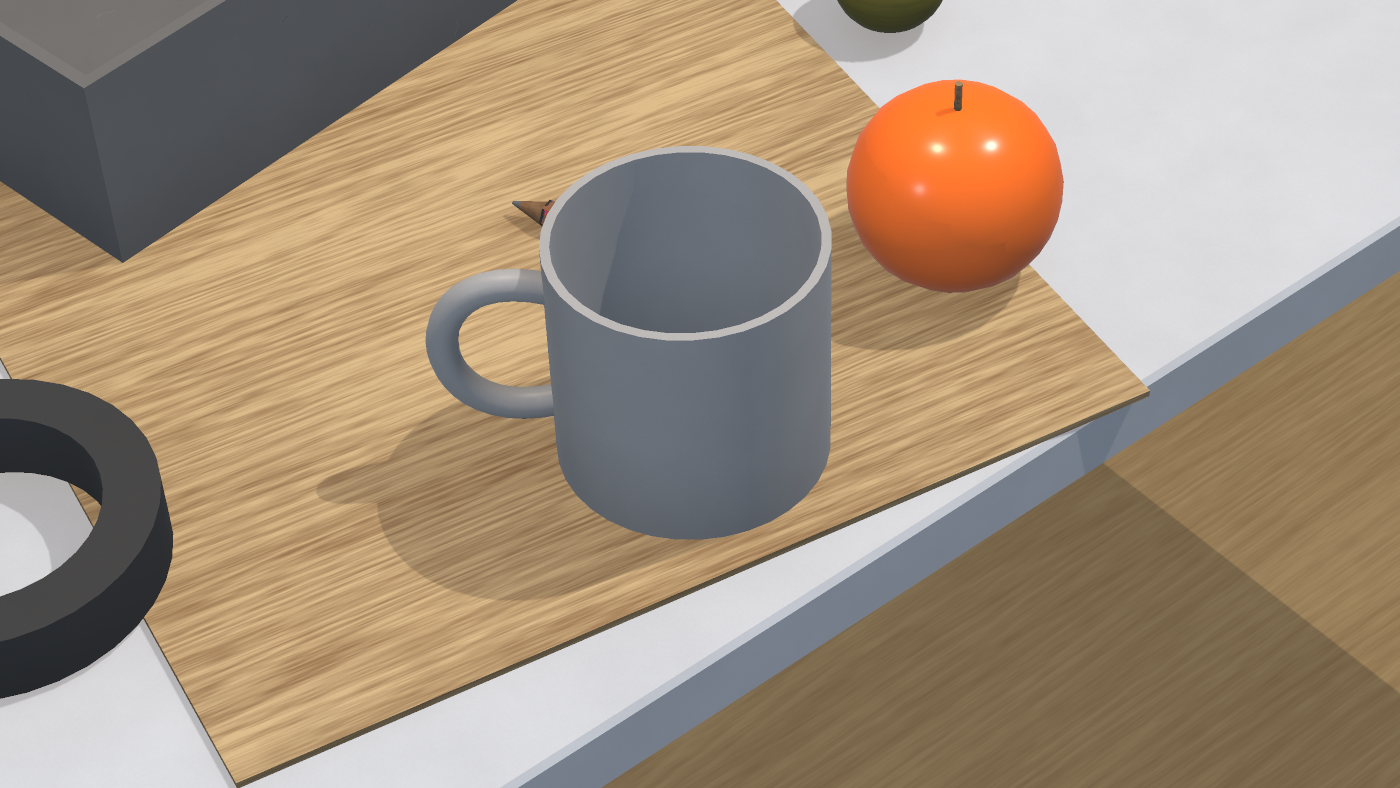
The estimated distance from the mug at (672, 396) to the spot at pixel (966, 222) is 13.0 centimetres.
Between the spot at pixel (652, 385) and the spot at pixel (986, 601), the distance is 106.9 centimetres.
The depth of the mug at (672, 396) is 85.1 centimetres.
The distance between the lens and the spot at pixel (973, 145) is 92.6 centimetres.
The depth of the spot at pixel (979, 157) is 92.5 centimetres.
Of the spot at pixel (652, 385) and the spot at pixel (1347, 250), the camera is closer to the spot at pixel (652, 385).
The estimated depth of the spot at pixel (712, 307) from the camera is 93.9 centimetres.
